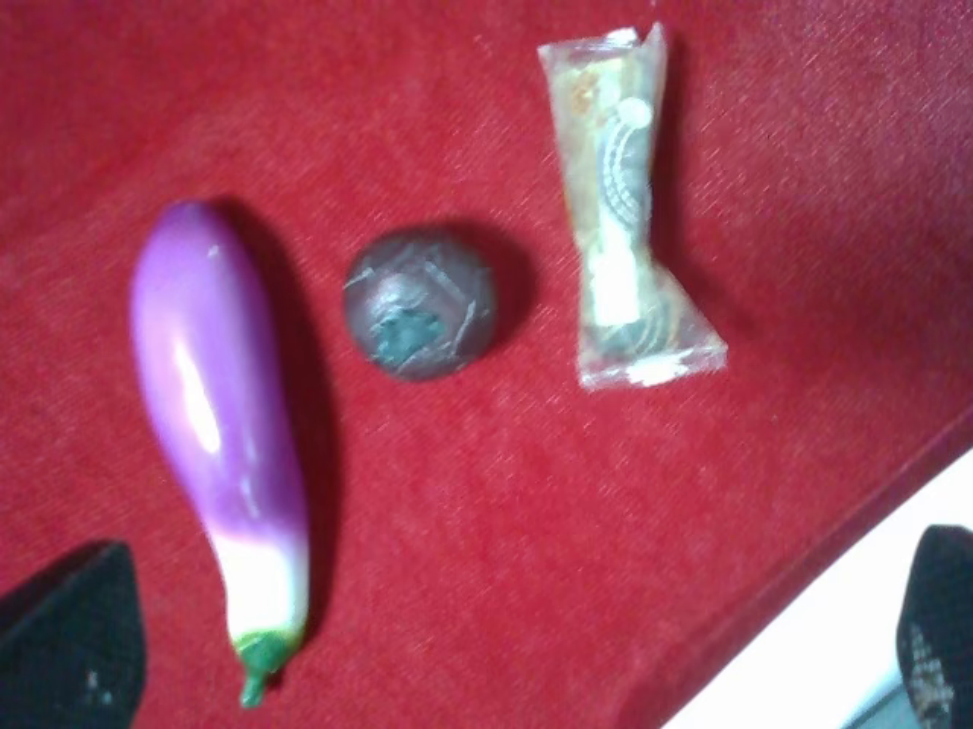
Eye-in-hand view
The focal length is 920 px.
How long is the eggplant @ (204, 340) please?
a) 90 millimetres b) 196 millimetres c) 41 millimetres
b
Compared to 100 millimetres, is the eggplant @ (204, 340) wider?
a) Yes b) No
b
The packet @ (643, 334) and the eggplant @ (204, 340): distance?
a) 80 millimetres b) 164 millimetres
b
